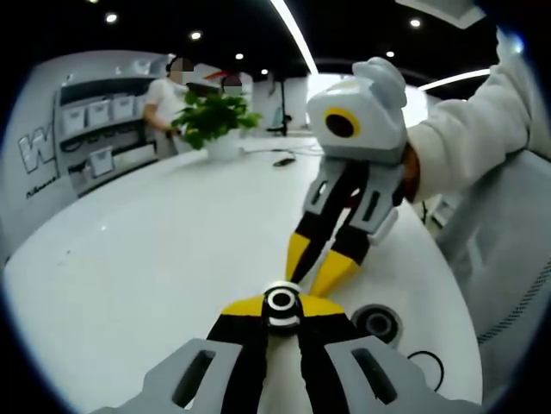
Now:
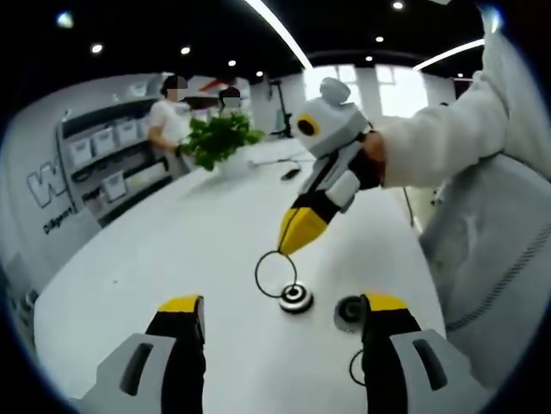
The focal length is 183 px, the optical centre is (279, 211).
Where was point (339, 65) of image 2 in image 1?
[345, 74]
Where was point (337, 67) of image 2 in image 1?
[342, 77]
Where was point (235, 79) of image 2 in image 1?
[239, 74]
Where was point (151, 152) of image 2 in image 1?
[143, 133]
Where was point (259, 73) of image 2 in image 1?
[264, 71]
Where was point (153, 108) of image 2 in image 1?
[152, 85]
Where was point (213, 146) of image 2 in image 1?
[205, 124]
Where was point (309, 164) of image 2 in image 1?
[308, 158]
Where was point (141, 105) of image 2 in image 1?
[142, 84]
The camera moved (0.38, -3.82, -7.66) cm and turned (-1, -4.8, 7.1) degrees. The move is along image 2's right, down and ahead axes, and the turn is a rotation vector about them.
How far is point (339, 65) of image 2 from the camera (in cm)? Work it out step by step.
Same point in image 1: (345, 74)
Lens distortion: too large to triangulate
Depth ~ 341.8 cm
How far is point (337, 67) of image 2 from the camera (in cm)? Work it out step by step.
Same point in image 1: (342, 77)
Lens distortion: too large to triangulate
Depth ~ 346.3 cm
